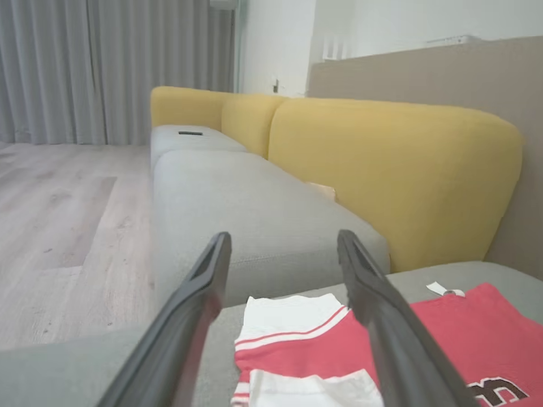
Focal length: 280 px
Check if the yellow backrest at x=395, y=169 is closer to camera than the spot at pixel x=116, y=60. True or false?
True.

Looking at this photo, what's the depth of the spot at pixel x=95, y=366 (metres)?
0.277 m or so.

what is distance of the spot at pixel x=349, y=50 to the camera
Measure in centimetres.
Its depth is about 171.0 cm.

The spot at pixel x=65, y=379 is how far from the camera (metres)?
It's 0.259 m away.

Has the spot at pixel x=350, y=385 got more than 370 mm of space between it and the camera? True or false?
False.

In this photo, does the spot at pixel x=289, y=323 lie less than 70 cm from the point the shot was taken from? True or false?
True.

